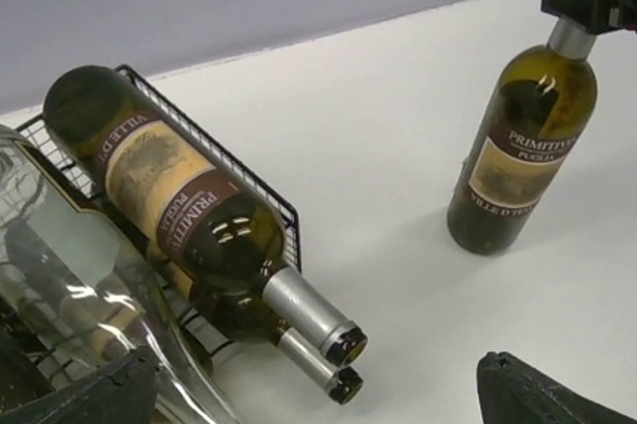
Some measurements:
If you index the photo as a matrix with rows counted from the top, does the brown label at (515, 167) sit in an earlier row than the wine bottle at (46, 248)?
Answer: yes
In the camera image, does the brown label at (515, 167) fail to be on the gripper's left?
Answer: yes
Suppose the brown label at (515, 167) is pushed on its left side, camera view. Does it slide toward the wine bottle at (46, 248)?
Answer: no
